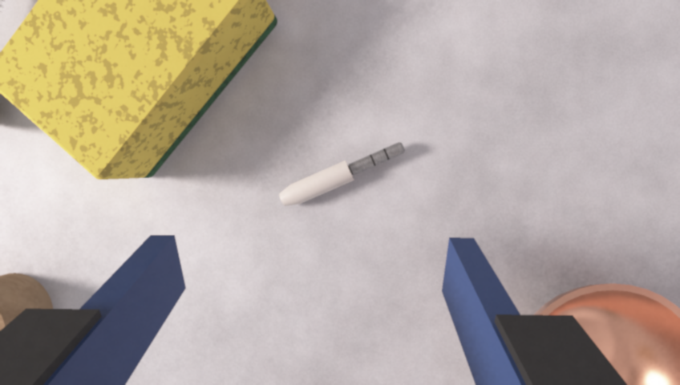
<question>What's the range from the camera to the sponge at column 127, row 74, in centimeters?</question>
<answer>16</answer>
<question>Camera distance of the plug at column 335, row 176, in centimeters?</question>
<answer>19</answer>
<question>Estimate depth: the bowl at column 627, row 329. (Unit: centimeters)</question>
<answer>19</answer>
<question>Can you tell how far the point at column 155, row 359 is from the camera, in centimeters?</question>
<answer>21</answer>
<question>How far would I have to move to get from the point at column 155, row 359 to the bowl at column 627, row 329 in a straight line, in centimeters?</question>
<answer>26</answer>
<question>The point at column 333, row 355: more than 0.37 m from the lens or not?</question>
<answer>no</answer>
